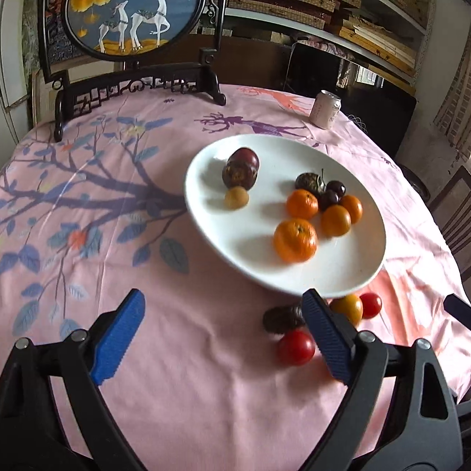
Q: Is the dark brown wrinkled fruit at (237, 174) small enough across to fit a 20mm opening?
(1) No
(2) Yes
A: (1) No
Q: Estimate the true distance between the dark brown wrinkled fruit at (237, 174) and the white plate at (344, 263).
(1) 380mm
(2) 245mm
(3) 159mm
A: (3) 159mm
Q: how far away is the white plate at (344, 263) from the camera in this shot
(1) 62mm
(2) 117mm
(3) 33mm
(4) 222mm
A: (4) 222mm
